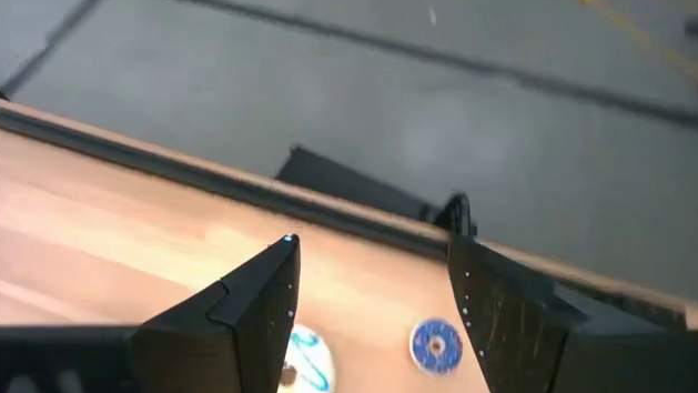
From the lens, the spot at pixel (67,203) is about 38.6 centimeters away.
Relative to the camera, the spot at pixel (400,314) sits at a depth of 36.0 centimeters.
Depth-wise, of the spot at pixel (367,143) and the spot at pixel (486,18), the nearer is the spot at pixel (367,143).
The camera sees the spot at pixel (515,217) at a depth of 111.8 centimeters.
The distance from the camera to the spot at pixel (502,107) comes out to 131.7 centimeters.
